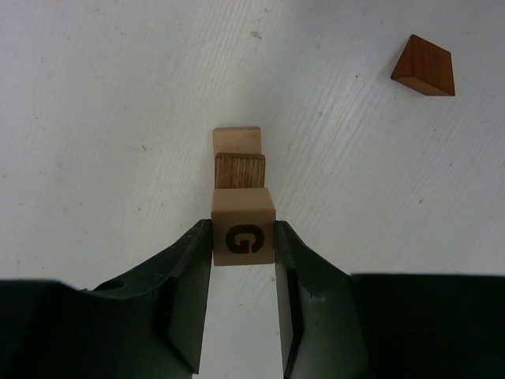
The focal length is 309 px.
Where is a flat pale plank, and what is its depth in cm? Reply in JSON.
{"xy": [237, 140], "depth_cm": 18.2}
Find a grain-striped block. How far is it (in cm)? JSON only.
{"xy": [241, 170], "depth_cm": 17.6}
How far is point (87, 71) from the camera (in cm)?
19.0
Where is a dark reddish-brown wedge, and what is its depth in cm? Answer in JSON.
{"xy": [423, 67], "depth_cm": 18.4}
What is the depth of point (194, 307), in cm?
10.9
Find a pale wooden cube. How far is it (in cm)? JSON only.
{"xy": [244, 246], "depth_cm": 15.1}
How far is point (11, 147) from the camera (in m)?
0.201
